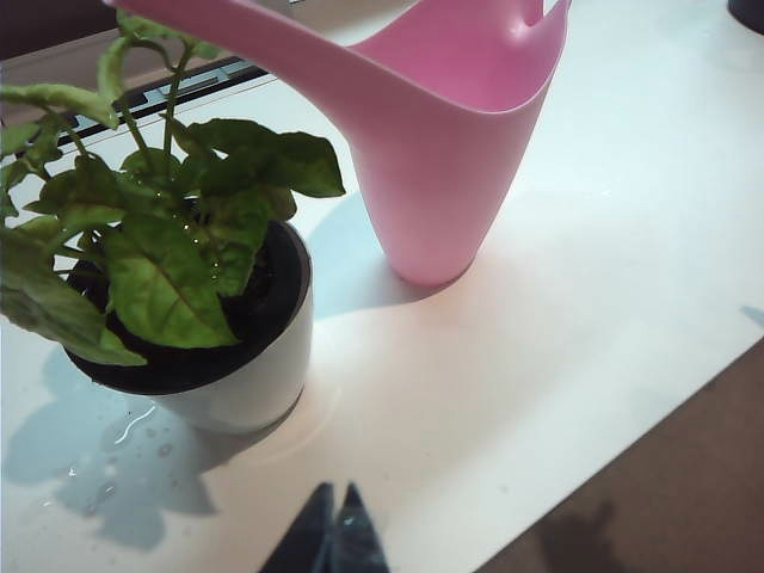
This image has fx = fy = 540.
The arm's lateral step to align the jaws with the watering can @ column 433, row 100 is 3 centimetres right.
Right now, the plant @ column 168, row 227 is 16 centimetres from the gripper tips.
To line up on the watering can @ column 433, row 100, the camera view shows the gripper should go up.
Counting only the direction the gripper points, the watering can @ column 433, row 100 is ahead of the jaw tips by 22 centimetres.
